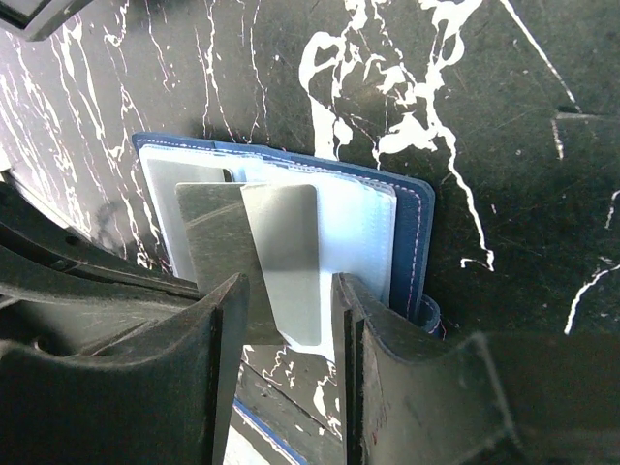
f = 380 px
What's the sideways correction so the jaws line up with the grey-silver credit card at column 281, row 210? Left by 0.3 centimetres
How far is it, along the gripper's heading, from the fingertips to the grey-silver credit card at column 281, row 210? About 1.9 centimetres
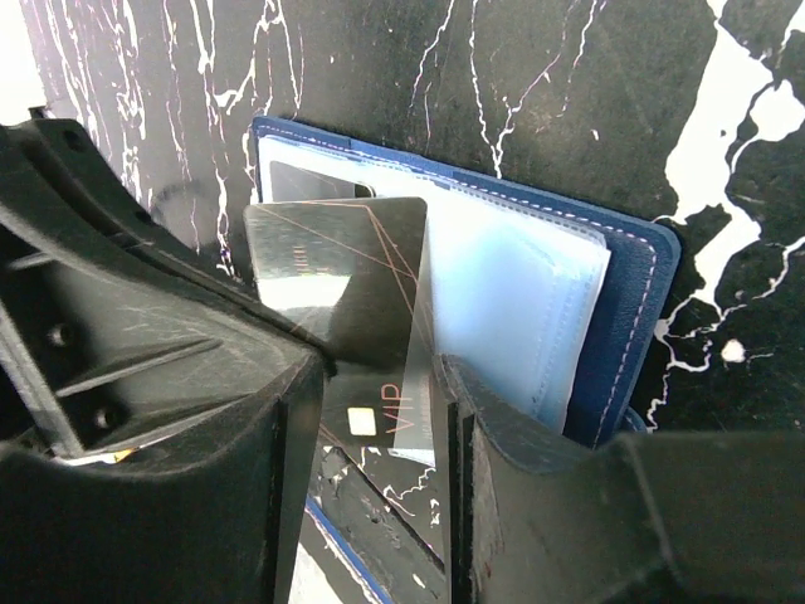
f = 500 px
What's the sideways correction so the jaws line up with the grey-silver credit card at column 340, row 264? Left by 1.0 centimetres
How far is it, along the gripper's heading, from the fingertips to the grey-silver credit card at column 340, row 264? About 1.9 centimetres
